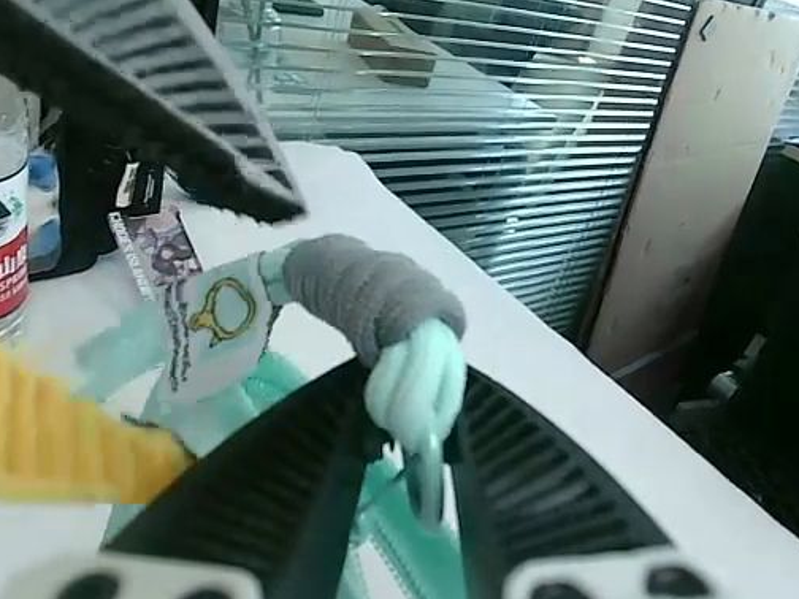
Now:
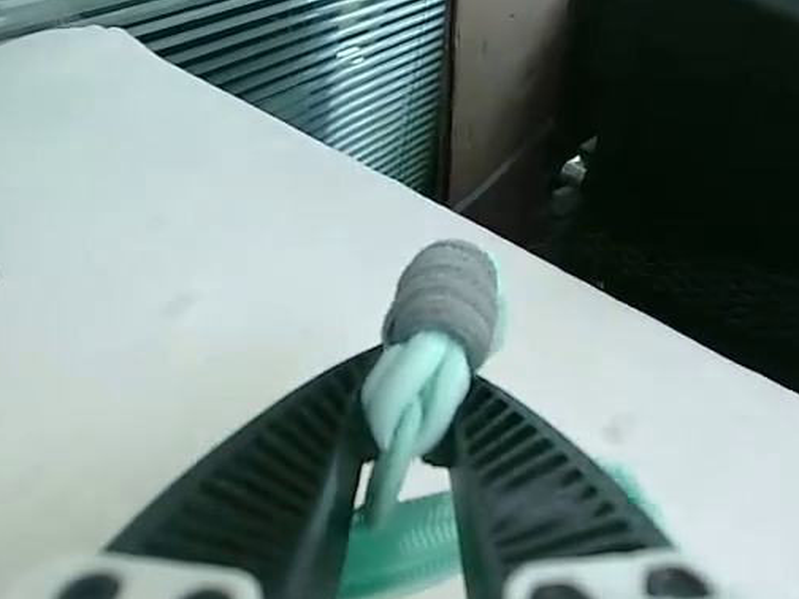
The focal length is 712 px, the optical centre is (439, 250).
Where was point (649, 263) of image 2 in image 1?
[793, 494]
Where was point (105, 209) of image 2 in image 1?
hidden
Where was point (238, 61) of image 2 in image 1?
[429, 203]
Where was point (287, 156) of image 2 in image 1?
[472, 291]
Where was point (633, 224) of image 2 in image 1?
[783, 448]
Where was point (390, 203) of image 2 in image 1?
[558, 357]
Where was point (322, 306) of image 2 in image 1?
hidden
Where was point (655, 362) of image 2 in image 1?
out of view
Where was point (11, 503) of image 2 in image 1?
hidden
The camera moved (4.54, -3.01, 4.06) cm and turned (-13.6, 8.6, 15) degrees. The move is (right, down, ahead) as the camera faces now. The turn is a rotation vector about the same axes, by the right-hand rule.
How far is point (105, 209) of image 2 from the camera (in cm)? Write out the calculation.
Same point in image 1: hidden, so can't triangulate
Depth: about 47.9 cm
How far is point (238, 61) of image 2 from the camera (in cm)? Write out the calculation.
Same point in image 1: (429, 203)
Lens distortion: small
Corrected for the turn = (429, 203) rotated by (13.6, -8.6, -15) degrees = (283, 46)
Shift in x = 283 - 238 = 45 px
Pixels from centre = 283 - 439 = -156 px
Depth = (focal length * move right - pixels from centre * move ahead) / shift = (712 * 4.54 - (-156) * 4.06) / 45 = (3232.48 - (-633.36)) / 45 = 3865.84 / 45 = 85.9 cm
